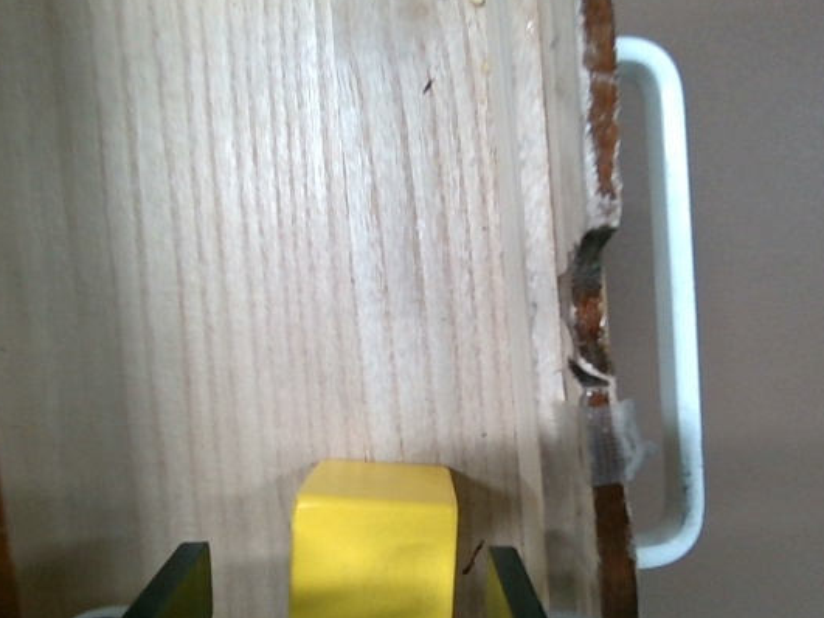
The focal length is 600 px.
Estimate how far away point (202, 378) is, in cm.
22.7
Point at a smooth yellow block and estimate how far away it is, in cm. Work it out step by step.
Location: (373, 522)
Edges: (292, 558), (454, 567)
Size in the image = √((454 - 292)² + (567 - 558)²) = 162 px
Actual size ≈ 4.8 cm
Depth = focal length × actual size / size in the image = 600 × 4.8 / 162 = 17.8 cm
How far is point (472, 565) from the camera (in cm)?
22.7
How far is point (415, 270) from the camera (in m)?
0.221
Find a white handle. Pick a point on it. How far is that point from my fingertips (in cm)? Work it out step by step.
Where the fingertips would meet: at (352, 572), depth ≈ 16.4 cm
White handle: at (647, 67), depth ≈ 18.5 cm
Ahead = object depth - fingertip depth = 18.5 - 16.4 = 2.1 cm
Right of the fingertips ≈ 9.0 cm
Down from the fingertips ≈ -14.8 cm
Total distance = √(ahead² + right² + down²) = √(2.1² + 9.0² + (-14.8)²) = 17.4 cm
